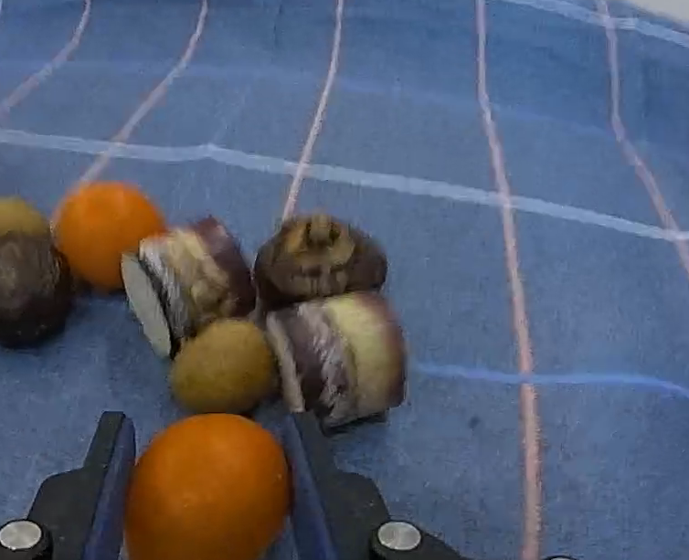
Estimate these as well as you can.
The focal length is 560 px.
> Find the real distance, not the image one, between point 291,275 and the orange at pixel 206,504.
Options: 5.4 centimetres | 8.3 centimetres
8.3 centimetres
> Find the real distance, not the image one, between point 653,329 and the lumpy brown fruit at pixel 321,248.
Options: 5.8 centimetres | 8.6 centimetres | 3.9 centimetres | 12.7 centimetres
12.7 centimetres
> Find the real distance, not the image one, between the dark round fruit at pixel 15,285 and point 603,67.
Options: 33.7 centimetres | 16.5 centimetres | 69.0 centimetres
33.7 centimetres
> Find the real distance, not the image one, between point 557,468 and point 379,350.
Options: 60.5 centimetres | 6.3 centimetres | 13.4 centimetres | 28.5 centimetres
6.3 centimetres
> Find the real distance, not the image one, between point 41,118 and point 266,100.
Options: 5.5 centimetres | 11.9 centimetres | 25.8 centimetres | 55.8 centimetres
11.9 centimetres
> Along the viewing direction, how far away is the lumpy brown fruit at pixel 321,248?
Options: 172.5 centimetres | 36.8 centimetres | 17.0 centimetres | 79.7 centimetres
17.0 centimetres
